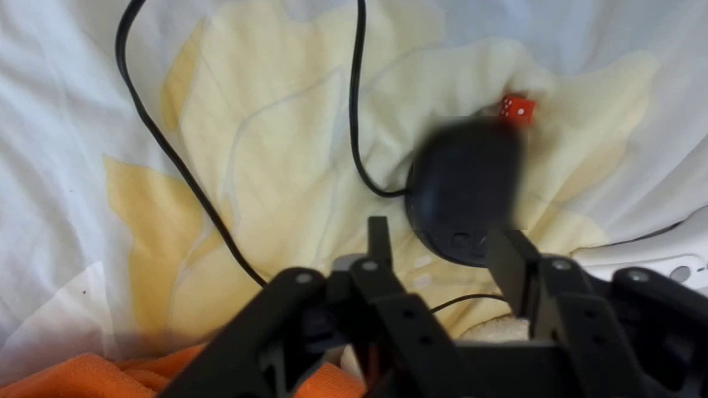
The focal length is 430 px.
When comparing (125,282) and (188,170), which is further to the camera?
(125,282)

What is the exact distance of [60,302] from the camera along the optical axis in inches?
12.04

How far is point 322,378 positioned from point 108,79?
0.754ft

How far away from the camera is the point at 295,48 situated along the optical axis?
0.845ft

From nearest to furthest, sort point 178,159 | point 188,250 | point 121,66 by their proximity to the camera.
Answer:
point 121,66, point 178,159, point 188,250

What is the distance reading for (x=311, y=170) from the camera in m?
0.285

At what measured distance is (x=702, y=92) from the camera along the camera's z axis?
0.277m

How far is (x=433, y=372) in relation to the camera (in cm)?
7.7

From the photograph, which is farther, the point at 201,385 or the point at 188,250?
the point at 188,250

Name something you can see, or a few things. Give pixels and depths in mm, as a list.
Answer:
- die (517, 110): 275 mm

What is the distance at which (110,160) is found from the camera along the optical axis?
271 mm

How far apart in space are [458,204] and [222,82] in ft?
0.531

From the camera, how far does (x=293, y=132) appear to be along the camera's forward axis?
27.6 centimetres

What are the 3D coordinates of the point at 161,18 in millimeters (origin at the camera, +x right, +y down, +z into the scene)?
(-109, -102, 246)

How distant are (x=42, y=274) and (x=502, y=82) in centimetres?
33.0

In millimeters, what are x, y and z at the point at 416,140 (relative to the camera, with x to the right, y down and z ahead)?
(40, -38, 279)

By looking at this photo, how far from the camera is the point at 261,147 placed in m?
0.278

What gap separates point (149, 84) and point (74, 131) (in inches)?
2.14
